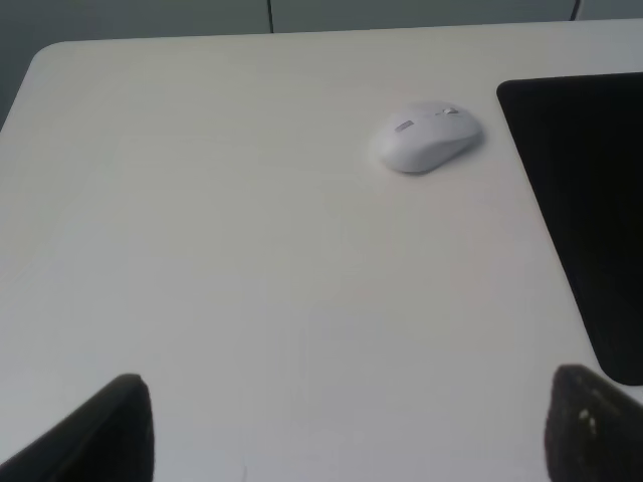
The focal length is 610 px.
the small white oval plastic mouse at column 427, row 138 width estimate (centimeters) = 6.5
